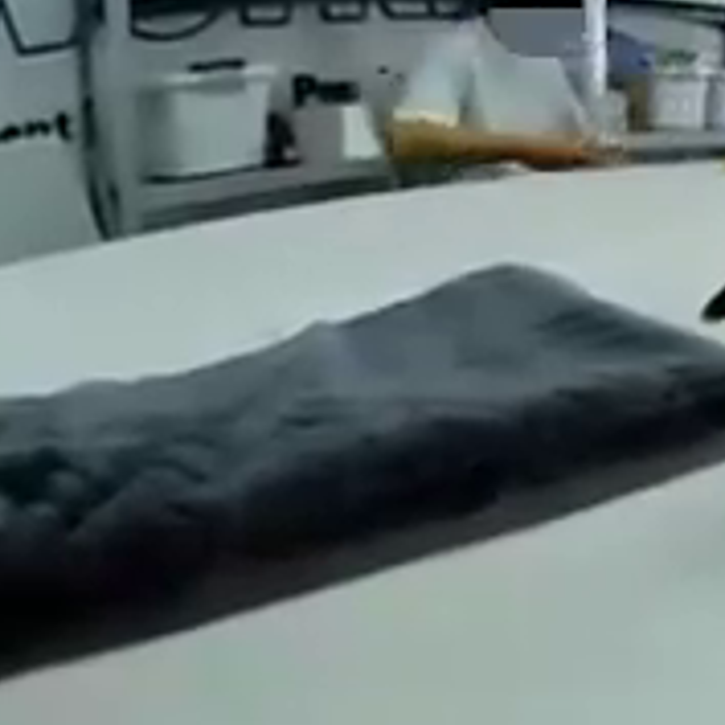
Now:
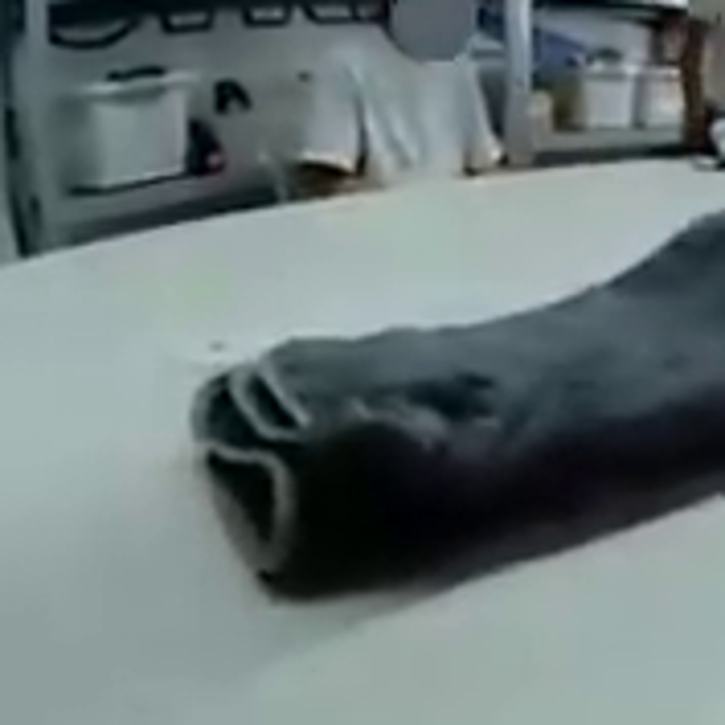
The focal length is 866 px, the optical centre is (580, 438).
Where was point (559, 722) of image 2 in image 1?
[650, 650]
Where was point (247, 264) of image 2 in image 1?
[339, 253]
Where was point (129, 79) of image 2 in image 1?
[208, 71]
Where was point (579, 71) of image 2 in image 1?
[652, 72]
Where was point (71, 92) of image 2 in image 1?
[151, 82]
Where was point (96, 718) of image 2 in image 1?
[235, 643]
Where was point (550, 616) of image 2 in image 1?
[642, 565]
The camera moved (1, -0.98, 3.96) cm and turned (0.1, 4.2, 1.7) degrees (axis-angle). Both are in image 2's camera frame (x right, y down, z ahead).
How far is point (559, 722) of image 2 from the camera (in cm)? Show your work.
Same point in image 1: (650, 650)
Lens distortion: too large to triangulate
Estimated depth ~ 21.7 cm
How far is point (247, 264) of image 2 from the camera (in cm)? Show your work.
Same point in image 1: (339, 253)
Lens distortion: too large to triangulate
Estimated depth ~ 76.3 cm
